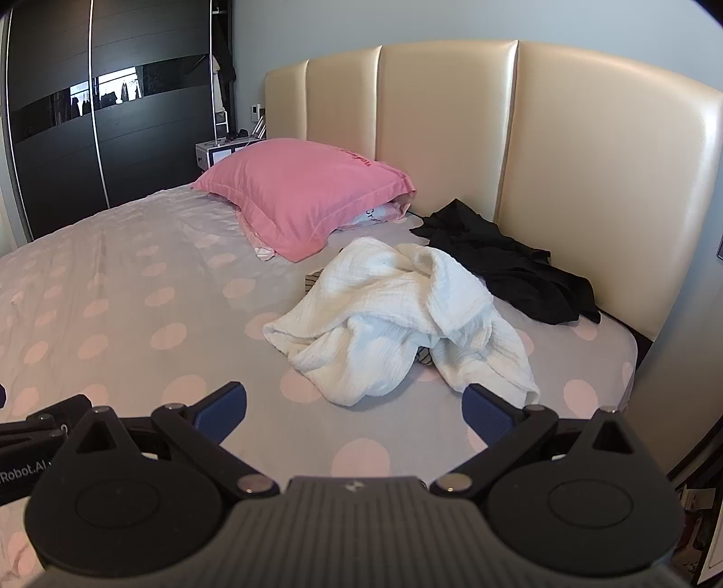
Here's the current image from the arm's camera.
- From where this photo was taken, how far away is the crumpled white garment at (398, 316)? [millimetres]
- ~415 mm
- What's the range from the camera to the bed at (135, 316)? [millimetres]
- ~559 mm
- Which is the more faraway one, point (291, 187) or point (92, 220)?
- point (92, 220)
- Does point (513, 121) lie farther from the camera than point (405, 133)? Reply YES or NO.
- NO
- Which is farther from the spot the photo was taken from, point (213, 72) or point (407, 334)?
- point (213, 72)
